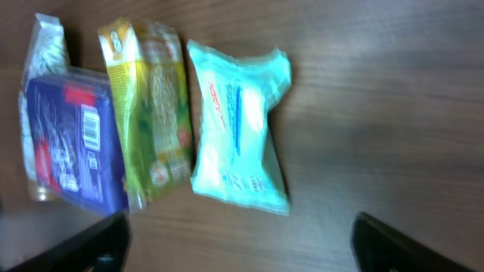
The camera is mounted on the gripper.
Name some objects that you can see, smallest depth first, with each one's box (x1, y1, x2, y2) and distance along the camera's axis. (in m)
1. green yellow packet: [98, 18, 193, 209], 0.180 m
2. light blue packet: [188, 40, 291, 215], 0.188 m
3. dark blue box: [26, 70, 128, 215], 0.229 m

